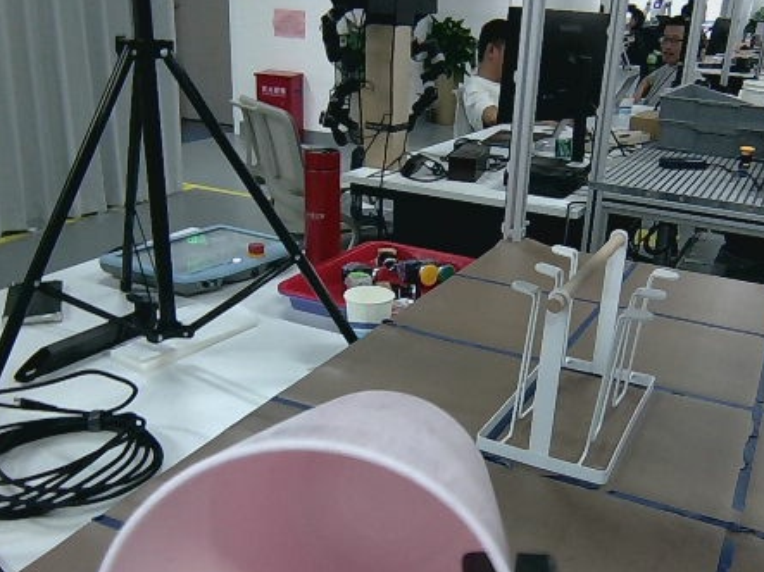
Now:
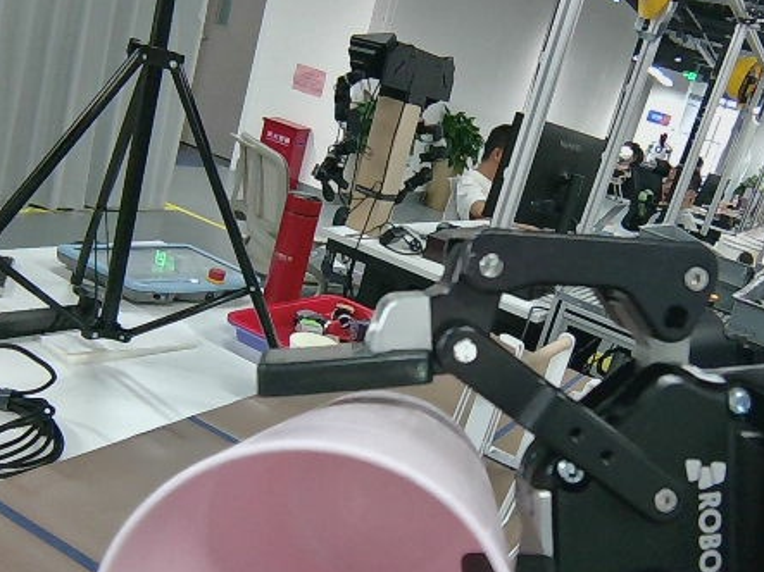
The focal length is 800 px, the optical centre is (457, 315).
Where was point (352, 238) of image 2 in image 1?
[374, 177]
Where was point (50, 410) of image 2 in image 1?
[141, 421]
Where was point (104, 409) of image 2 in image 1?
[189, 407]
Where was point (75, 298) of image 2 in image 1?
[130, 306]
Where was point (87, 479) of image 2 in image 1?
hidden
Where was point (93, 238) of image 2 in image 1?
[132, 242]
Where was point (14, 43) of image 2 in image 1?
out of view
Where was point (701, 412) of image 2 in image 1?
moved
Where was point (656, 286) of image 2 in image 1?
moved
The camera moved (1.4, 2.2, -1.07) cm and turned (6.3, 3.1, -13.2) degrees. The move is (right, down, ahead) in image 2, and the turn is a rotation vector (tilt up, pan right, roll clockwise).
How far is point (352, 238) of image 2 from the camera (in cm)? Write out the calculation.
Match in image 1: (374, 177)
Lens distortion: small
Corrected for the turn = (374, 177) rotated by (-6.3, -3.1, 13.2) degrees = (355, 245)
Parallax in y = 245 - 238 = 7 px, too small to triangulate
Depth by eye ≈ 225.1 cm
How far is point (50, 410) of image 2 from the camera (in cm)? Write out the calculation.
Match in image 1: (141, 421)
Lens distortion: small
Corrected for the turn = (141, 421) rotated by (-6.3, -3.1, 13.2) degrees = (58, 431)
Parallax in y = 431 - 410 = 21 px
Pixels from centre = 431 - 315 = 116 px
Depth = (focal length * move down - pixels from centre * move ahead) / parallax = (800 * 2.2 - 116 * (-1.07)) / 21 = (1760 - (-124.12)) / 21 = 1884.12 / 21 = 89.7 cm
